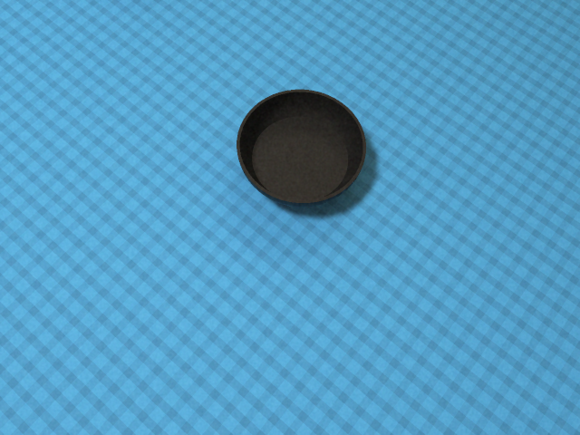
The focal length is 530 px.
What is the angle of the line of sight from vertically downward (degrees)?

22

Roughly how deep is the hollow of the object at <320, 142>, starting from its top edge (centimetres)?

1.9

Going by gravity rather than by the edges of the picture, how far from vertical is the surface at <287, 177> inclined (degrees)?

90

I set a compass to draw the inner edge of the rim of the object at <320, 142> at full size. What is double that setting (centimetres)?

7.9

